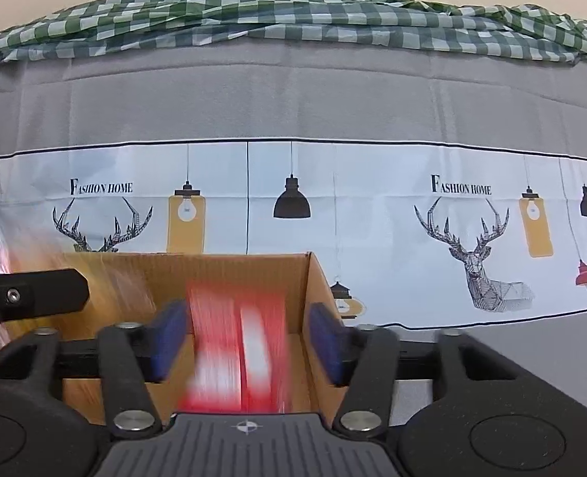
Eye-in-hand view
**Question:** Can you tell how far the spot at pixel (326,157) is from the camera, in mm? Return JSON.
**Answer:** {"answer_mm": 605}

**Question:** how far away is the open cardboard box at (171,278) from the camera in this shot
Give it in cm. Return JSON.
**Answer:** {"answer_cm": 38.5}

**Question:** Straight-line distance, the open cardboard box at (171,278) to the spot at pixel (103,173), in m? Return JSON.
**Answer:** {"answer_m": 0.318}

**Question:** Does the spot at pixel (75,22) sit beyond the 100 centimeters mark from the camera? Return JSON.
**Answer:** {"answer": false}

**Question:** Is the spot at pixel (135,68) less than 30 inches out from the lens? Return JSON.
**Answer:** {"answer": true}

